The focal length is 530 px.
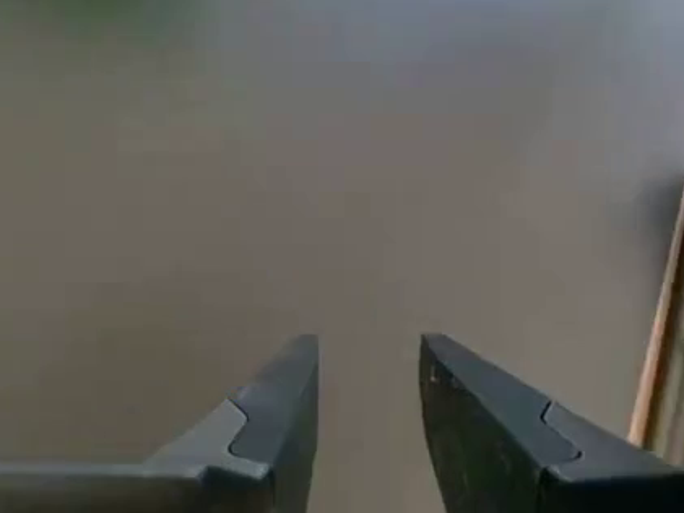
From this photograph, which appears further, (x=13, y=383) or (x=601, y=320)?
(x=601, y=320)

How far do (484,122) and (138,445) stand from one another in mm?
213

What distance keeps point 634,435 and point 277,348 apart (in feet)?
0.678

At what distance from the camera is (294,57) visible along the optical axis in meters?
0.225

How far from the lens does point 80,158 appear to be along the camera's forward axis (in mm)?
183

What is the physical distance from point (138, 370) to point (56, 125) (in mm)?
92

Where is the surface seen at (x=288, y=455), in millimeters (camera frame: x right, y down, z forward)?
(-7, 26, 67)

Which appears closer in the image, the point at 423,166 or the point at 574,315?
the point at 423,166

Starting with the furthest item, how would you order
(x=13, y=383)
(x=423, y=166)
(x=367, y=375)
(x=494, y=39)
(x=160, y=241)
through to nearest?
1. (x=494, y=39)
2. (x=423, y=166)
3. (x=367, y=375)
4. (x=160, y=241)
5. (x=13, y=383)

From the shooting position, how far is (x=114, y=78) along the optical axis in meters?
0.191

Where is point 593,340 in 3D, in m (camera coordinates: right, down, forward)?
(0.130, 0.044, 0.281)

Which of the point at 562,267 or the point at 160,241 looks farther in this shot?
the point at 562,267

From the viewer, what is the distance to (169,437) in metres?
0.185

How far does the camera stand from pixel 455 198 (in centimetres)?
25.3

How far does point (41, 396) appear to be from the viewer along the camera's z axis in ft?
0.553

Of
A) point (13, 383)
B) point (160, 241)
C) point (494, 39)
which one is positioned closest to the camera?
point (13, 383)

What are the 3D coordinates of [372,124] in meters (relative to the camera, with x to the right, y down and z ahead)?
(0.013, -0.059, 0.238)

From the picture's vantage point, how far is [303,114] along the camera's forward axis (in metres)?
0.223

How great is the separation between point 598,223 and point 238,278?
201 mm

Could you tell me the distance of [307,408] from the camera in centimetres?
8.4

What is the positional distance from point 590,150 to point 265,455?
287 mm

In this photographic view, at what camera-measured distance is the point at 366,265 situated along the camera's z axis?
0.749 feet

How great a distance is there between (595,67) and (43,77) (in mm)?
280
